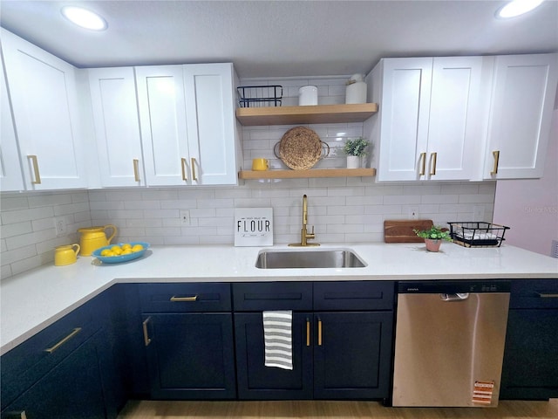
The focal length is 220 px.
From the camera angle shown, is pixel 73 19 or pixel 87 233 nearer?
pixel 73 19

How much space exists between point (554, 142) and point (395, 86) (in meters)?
2.52

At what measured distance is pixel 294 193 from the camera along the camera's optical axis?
74.4 inches

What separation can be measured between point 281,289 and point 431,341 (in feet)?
3.11

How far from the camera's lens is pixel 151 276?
4.25 feet

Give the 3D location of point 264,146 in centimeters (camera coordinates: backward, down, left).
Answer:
(-185, -53, 12)

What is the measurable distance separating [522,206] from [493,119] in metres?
2.03

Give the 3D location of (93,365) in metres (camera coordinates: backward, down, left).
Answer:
(-1.16, 0.81, 0.97)

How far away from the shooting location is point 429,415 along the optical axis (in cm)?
139

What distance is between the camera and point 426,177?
157 centimetres

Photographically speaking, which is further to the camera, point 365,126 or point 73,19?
point 365,126

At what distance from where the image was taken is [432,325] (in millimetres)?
1310

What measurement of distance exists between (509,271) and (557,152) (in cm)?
225

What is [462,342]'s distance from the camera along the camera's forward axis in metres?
1.32

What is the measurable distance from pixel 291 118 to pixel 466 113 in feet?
3.90

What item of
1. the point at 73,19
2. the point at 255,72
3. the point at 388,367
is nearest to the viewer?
the point at 73,19

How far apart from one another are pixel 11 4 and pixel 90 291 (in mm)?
1332

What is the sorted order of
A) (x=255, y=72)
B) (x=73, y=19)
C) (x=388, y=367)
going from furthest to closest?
(x=255, y=72)
(x=388, y=367)
(x=73, y=19)

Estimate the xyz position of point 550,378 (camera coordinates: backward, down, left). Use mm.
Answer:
(-1360, 1033, -1662)

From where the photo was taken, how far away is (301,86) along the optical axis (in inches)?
69.1

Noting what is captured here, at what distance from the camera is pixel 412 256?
1556mm

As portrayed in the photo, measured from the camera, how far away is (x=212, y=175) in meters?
1.58

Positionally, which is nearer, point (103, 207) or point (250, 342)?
point (250, 342)
